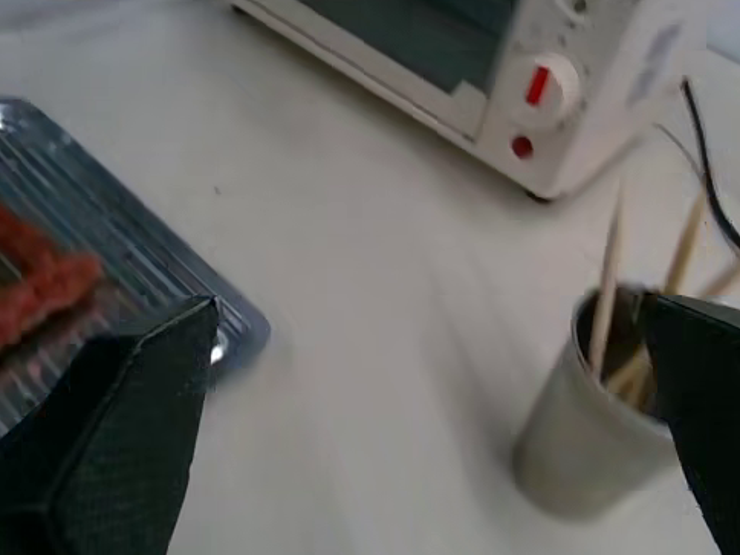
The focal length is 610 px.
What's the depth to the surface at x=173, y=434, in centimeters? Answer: 8.3
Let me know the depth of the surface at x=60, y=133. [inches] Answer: 13.3
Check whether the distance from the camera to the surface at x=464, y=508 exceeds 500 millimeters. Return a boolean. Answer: False
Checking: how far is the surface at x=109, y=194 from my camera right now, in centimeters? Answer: 31.5
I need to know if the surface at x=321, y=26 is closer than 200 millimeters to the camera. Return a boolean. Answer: False
